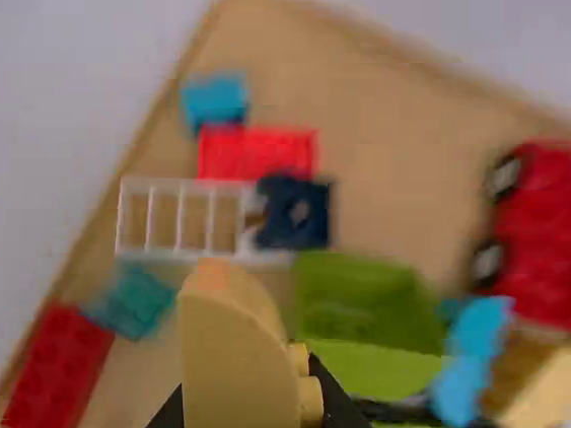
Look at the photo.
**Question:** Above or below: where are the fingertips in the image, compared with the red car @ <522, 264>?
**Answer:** below

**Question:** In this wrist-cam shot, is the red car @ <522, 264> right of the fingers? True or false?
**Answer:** true

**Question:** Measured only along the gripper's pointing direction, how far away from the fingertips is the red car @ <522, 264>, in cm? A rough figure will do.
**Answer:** 9 cm

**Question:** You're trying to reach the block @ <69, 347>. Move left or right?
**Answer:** left

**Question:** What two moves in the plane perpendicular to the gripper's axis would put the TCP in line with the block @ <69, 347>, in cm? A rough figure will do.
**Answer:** left: 9 cm, then down: 5 cm

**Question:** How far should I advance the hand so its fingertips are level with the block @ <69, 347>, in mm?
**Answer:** 74 mm

